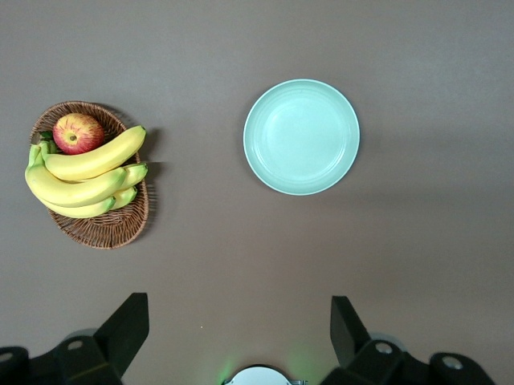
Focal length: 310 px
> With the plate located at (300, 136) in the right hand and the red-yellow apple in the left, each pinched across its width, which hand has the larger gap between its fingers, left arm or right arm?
right arm
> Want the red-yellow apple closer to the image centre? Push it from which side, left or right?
left
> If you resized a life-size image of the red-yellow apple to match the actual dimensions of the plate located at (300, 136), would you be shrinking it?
no
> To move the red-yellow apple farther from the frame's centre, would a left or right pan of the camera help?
right
